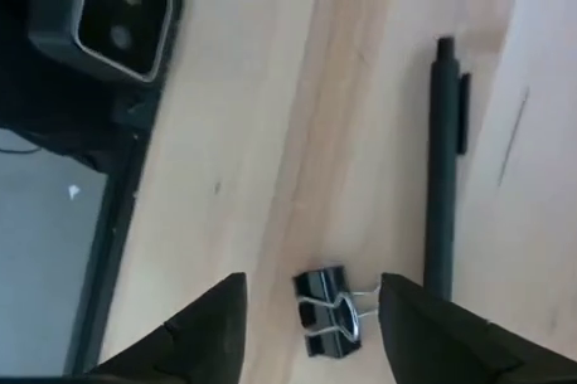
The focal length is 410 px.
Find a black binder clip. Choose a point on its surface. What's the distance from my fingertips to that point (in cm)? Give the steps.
Where the fingertips would meet: at (321, 293), depth ≈ 10.9 cm
Black binder clip: at (331, 316), depth ≈ 15.5 cm
Forward = object depth - fingertip depth = 15.5 - 10.9 = 4.6 cm
Right of the fingertips ≈ 0.9 cm
Down from the fingertips ≈ 1.7 cm
Straight-line distance = √(forward² + right² + down²) = √(4.6² + 0.9² + 1.7²) = 5.0 cm
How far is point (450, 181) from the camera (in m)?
0.146
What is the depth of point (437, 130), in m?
0.147
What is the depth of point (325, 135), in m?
0.166
